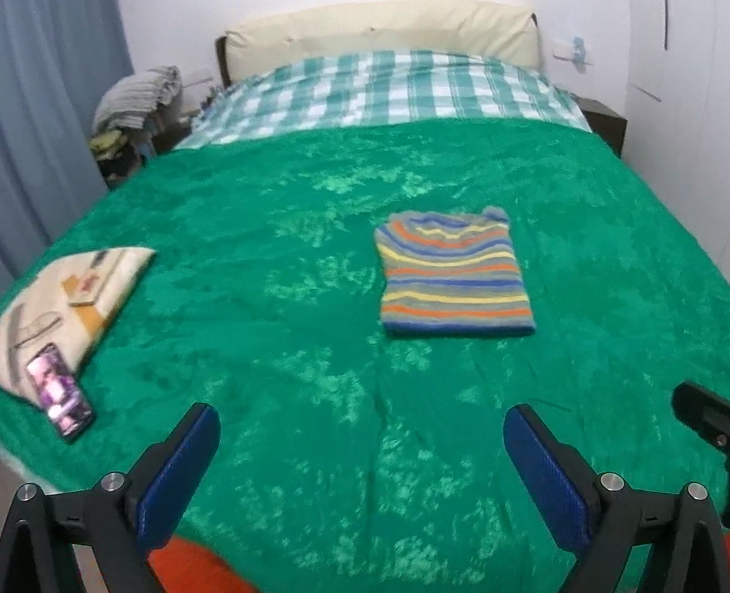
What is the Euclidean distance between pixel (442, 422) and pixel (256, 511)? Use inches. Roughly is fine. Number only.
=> 8
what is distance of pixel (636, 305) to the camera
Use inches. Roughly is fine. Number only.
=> 16
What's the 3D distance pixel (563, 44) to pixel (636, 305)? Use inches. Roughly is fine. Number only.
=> 73
